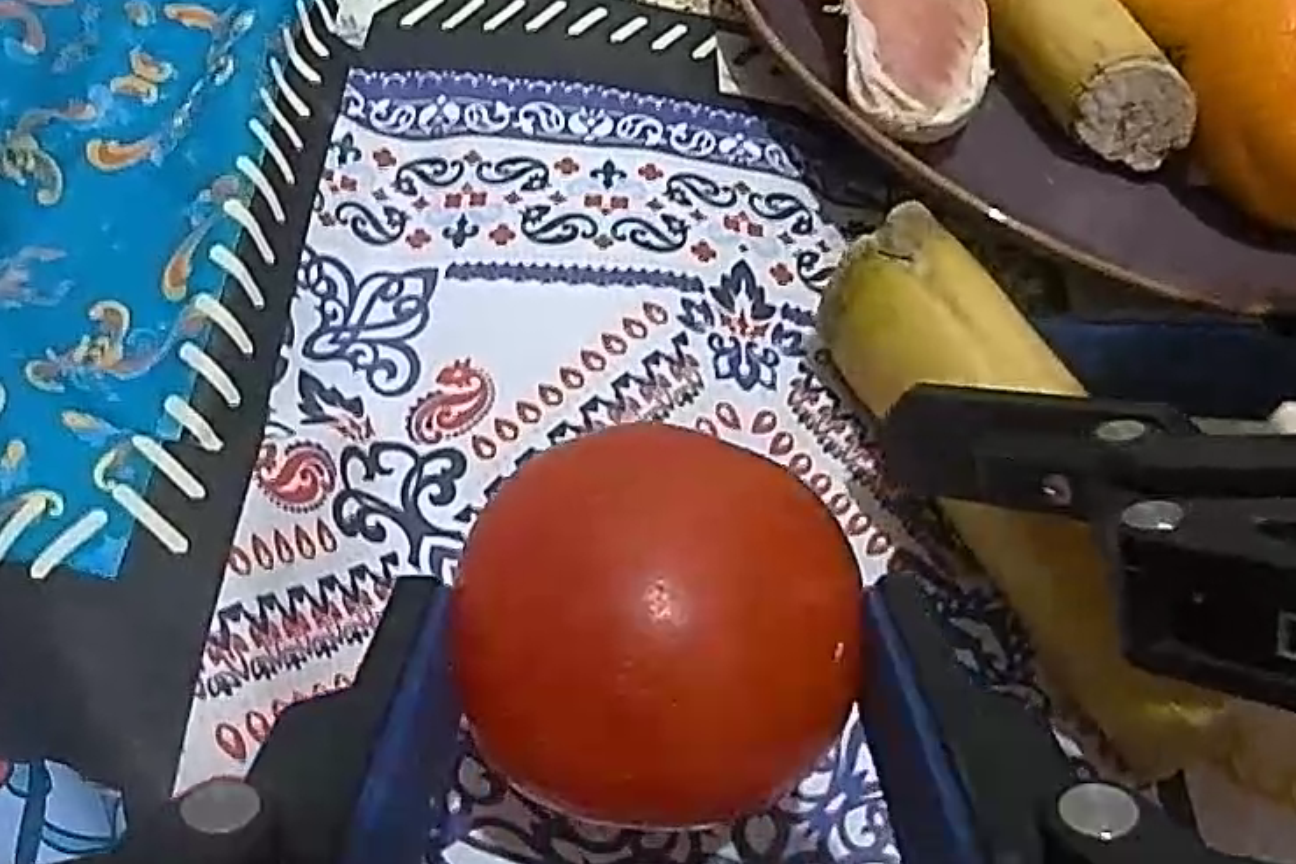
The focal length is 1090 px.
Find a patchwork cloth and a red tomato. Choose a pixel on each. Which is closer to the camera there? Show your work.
Patchwork cloth: at (44, 216), depth ~ 18.8 cm
Red tomato: at (658, 594), depth ~ 10.5 cm
Depths: 10.5 < 18.8
Closer to the camera: red tomato
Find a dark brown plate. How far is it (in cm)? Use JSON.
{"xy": [1154, 232], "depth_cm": 24.5}
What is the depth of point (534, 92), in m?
0.23
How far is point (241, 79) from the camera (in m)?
0.20
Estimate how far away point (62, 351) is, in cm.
16.9
